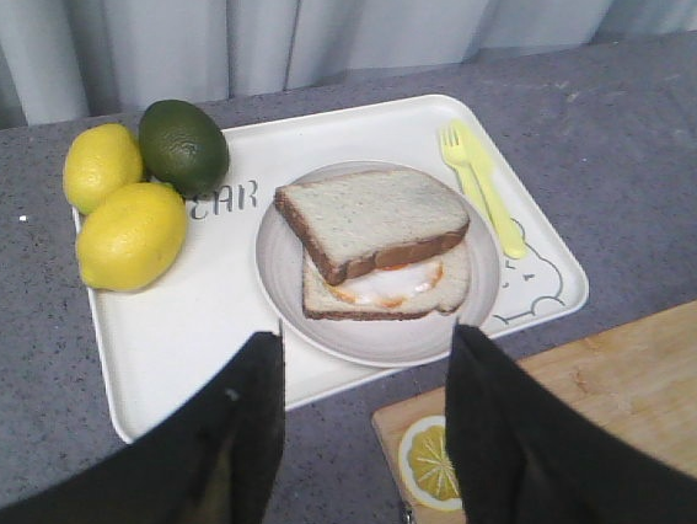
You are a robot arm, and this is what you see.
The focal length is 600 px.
I'd like the distance from the camera to point 46,181. Use m.
0.491

I'd like the distance from the camera to point 483,52. Use m.
0.693

I'd like the distance from the camera to point 355,134. Use m.
0.574

I'd like the distance from the camera to point 387,86. Use m.
0.633

